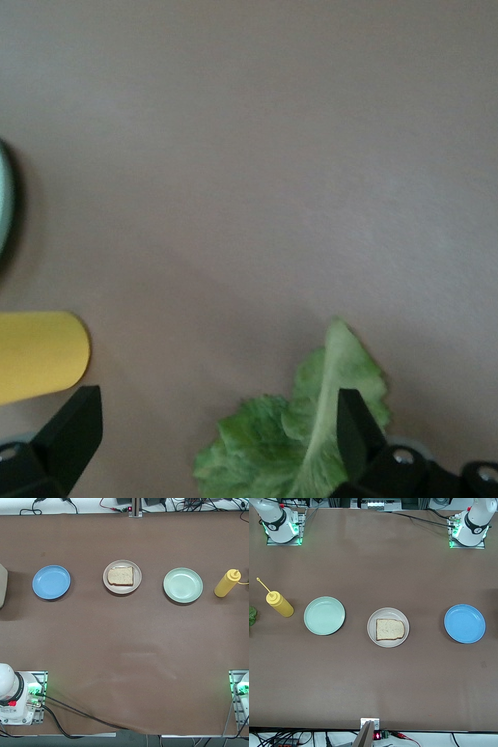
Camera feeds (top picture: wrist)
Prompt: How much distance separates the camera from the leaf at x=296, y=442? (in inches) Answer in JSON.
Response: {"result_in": 9.6}

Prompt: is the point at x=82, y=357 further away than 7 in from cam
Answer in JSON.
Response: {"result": true}

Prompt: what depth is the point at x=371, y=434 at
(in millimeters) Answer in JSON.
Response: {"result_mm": 116}

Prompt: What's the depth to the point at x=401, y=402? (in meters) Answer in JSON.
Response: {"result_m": 0.232}

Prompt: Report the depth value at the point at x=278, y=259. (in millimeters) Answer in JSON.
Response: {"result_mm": 271}

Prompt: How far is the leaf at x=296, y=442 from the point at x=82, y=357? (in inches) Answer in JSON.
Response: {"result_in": 6.9}

